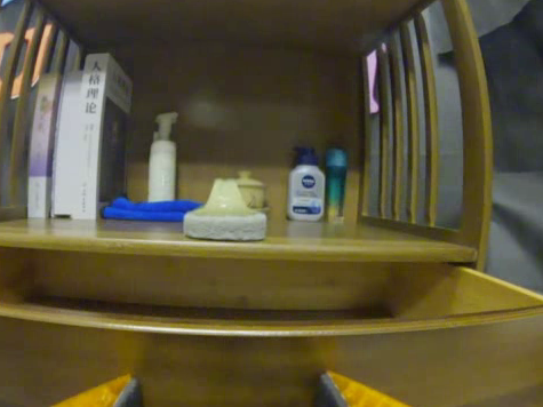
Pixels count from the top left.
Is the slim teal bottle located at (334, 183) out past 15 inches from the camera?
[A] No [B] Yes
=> B
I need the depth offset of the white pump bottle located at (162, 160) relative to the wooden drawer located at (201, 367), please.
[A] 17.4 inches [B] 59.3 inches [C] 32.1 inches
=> A
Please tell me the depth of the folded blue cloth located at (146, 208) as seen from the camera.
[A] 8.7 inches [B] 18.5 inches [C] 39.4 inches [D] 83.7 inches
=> B
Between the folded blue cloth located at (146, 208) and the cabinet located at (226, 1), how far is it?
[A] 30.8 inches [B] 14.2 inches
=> B
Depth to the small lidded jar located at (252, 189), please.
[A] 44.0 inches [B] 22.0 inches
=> B
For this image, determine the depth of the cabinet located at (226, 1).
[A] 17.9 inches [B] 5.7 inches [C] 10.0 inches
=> A
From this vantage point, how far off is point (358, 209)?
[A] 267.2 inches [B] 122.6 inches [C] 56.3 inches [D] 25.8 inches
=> D
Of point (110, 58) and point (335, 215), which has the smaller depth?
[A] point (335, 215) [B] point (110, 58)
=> B
